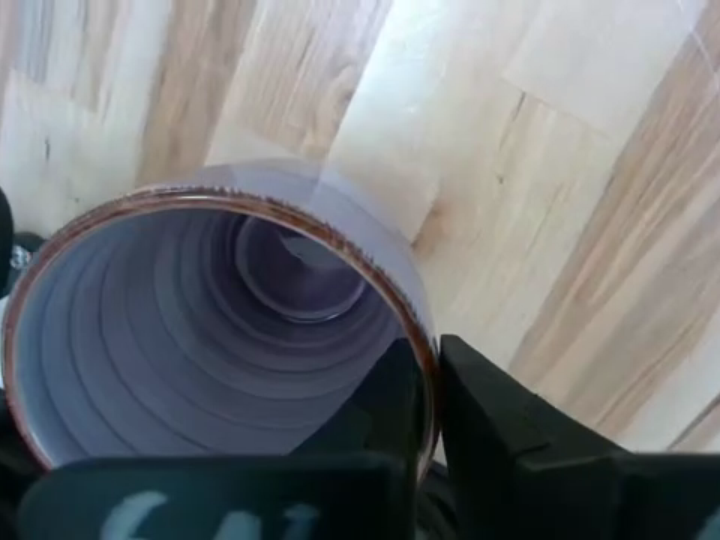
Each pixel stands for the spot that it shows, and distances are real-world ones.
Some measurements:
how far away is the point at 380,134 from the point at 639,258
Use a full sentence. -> The point at 639,258 and the point at 380,134 sit about 0.106 m from each other.
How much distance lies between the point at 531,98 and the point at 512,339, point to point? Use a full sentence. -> A straight line from the point at 531,98 to the point at 512,339 would be 0.093 m long.
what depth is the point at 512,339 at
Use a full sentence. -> In camera coordinates, the point at 512,339 has a depth of 0.195 m.
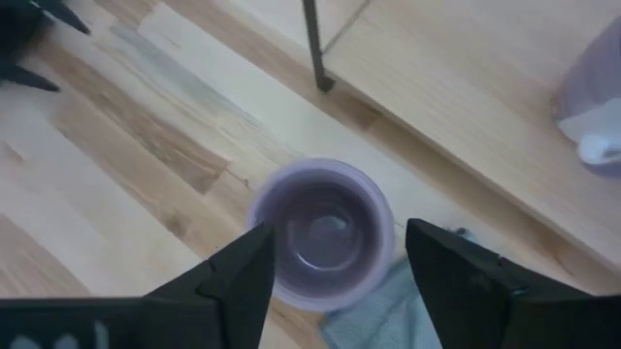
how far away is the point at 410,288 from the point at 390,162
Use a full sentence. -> The point at 390,162 and the point at 410,288 sit about 0.108 m from each other.
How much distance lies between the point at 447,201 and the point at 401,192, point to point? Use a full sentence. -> A straight line from the point at 447,201 to the point at 401,192 would be 0.040 m long.
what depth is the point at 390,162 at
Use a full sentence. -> In camera coordinates, the point at 390,162 has a depth of 0.284 m.
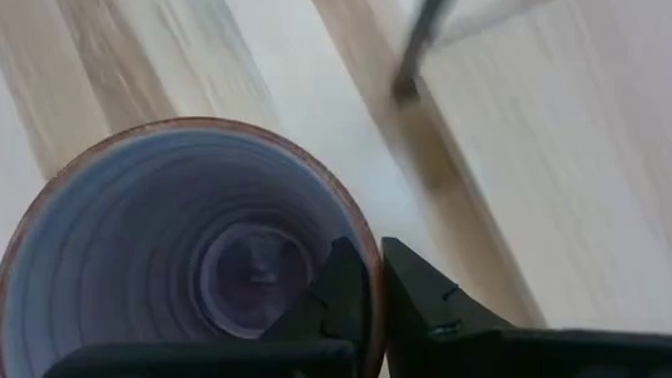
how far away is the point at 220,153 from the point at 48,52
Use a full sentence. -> The point at 48,52 and the point at 220,153 sit about 0.193 m from each other.
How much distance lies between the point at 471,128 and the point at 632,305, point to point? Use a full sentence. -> A straight line from the point at 471,128 to the point at 632,305 would be 0.096 m long.
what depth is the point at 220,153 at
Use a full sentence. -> In camera coordinates, the point at 220,153 has a depth of 0.108 m.
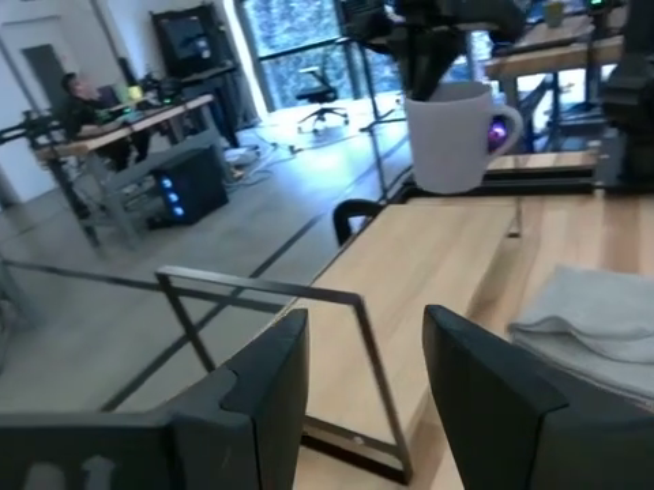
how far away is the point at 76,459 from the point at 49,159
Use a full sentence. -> The point at 49,159 and the point at 76,459 sit about 3.904 m from each other.
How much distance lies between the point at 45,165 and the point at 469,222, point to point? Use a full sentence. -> A straight line from the point at 45,165 to the point at 469,222 would be 3.717 m long.
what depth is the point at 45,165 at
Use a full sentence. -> In camera coordinates, the point at 45,165 has a depth of 3.391 m.
